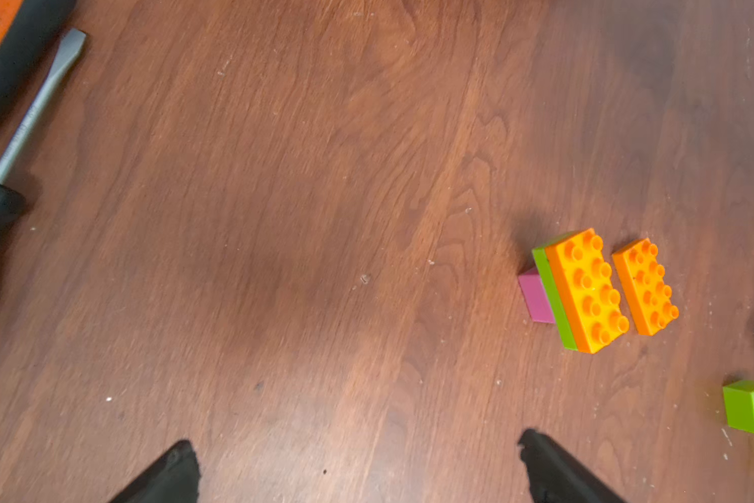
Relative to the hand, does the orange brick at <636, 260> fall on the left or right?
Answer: Right, no doubt.
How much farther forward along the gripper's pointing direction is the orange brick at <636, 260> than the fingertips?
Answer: The orange brick at <636, 260> is 15.8 centimeters ahead.
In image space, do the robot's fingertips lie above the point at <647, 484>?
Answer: Yes.
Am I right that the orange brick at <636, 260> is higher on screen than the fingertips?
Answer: Yes.
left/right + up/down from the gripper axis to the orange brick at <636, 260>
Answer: It's 20.0 centimeters to the right and 2.7 centimeters down in the gripper's frame.
